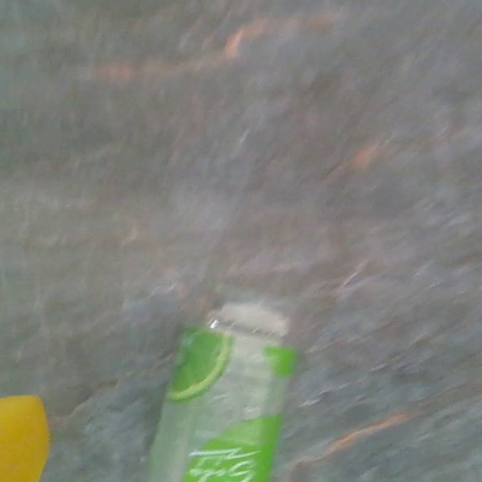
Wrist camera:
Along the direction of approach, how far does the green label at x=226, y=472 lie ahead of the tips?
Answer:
3 inches.
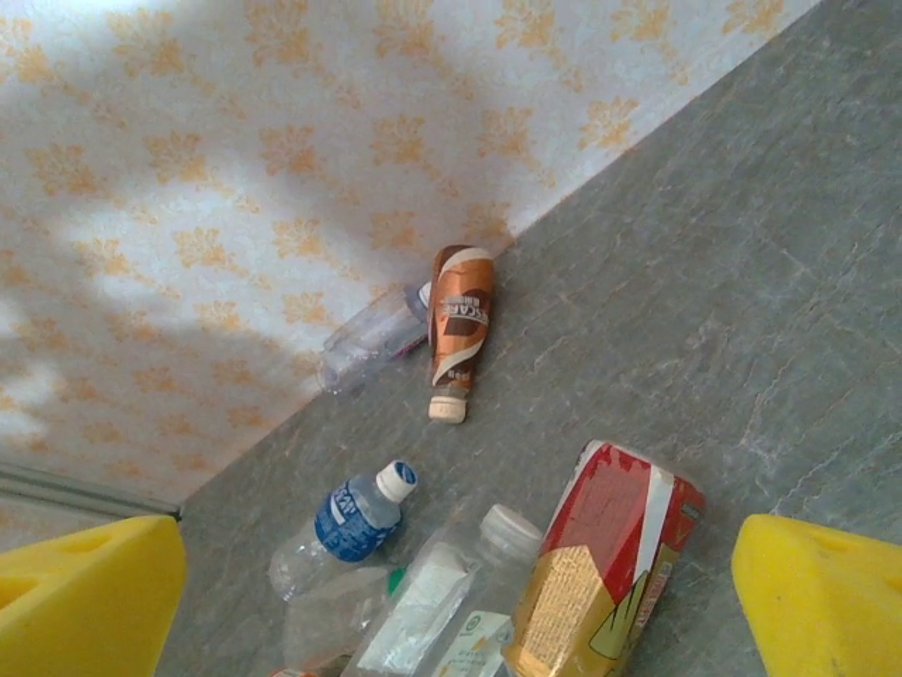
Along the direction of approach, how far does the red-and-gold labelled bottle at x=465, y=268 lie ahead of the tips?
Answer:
17 inches.
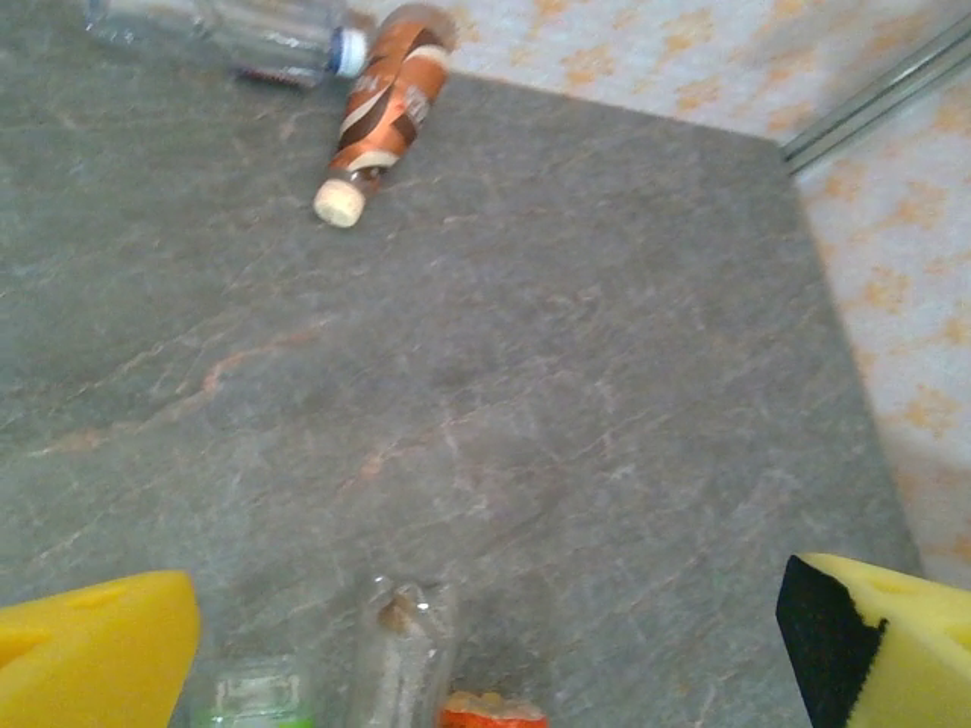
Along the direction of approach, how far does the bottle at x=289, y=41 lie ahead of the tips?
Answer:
16 inches.
